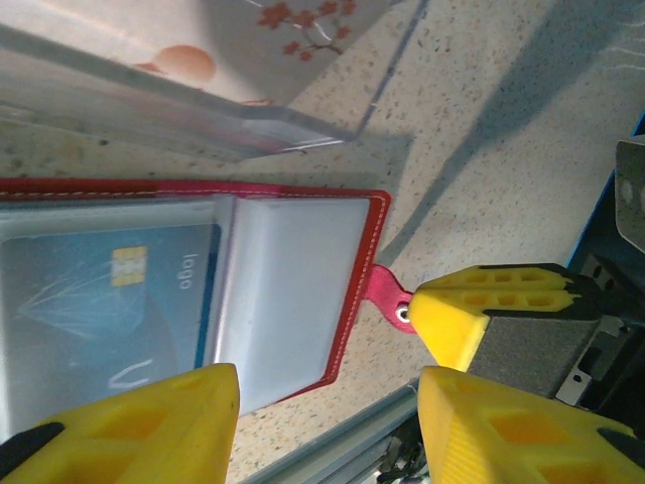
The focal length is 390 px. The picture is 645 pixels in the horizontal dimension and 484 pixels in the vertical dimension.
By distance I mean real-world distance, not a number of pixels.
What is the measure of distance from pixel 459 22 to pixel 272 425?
211 millimetres

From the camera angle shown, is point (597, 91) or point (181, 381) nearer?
point (181, 381)

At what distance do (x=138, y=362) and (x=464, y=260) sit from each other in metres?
0.232

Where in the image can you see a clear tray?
(182, 112)

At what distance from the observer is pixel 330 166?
0.503 ft

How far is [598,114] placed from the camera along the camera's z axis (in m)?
0.357

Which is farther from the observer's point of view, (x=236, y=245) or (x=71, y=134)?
(x=236, y=245)

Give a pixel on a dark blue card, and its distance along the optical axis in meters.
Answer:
(102, 292), 0.099 meters

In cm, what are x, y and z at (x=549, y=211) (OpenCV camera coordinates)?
(22.1, -2.9, 37.9)

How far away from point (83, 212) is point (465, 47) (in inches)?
6.78

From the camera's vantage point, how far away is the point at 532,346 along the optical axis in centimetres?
14.2

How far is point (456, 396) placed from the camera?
7.2 centimetres

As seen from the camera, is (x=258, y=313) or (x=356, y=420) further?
(x=356, y=420)

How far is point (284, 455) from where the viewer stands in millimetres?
225

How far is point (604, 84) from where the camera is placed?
1.093 feet

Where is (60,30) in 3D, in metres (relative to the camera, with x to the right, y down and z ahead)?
(-0.055, -0.044, 0.082)

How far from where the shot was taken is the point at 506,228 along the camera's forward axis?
31.6 centimetres

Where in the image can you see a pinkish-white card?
(303, 24)

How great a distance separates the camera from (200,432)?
0.068 meters
